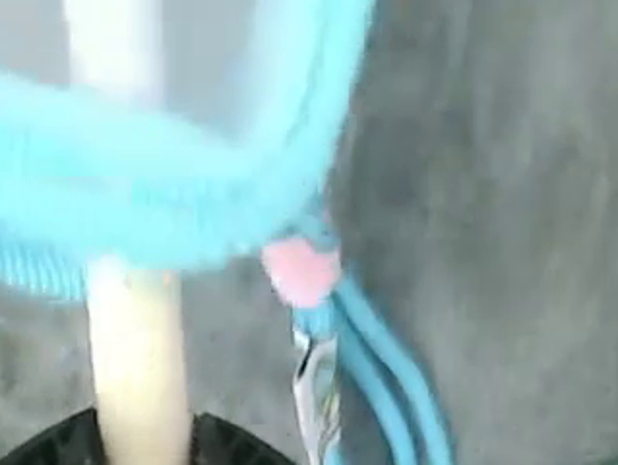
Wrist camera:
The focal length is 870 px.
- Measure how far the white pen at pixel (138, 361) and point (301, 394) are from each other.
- That's roughly 11.1 centimeters.
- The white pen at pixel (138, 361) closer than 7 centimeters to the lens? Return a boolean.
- False
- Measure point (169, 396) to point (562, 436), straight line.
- Estimated: 14.6 centimeters.
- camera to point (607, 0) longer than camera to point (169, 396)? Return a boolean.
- True
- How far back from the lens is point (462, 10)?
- Roughly 20.4 centimeters from the viewpoint.
